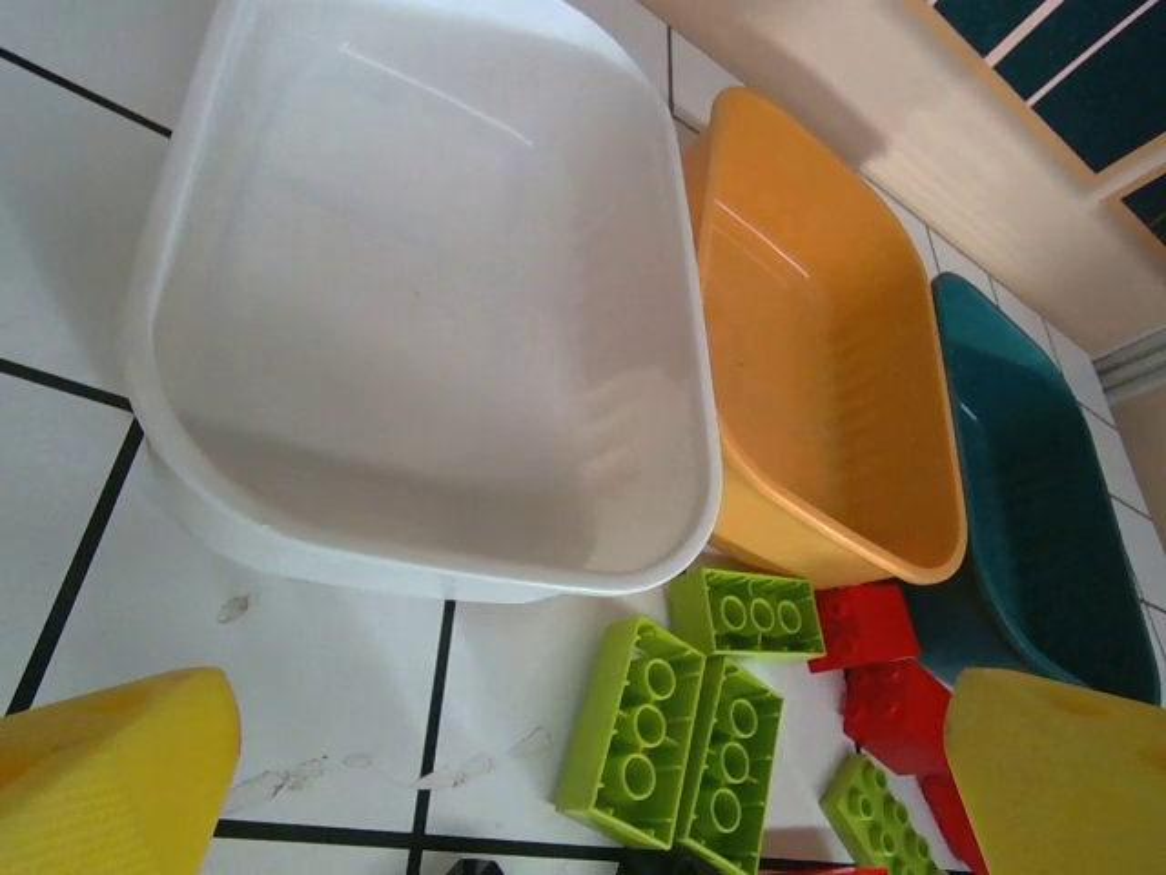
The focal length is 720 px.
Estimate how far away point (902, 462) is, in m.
0.350
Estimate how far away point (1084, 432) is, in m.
0.458
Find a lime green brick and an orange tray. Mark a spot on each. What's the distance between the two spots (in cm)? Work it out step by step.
Lime green brick: pixel (726, 611), depth ~ 27.8 cm
Orange tray: pixel (844, 493), depth ~ 36.6 cm
Difference across the image ~ 8.8 cm
Depth difference = 36.6 - 27.8 = 8.8 cm
Total distance = sqrt(difference across the image**2 + depth difference**2) = sqrt(8.8**2 + 8.8**2) = 12.4 cm
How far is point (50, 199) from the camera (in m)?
0.207
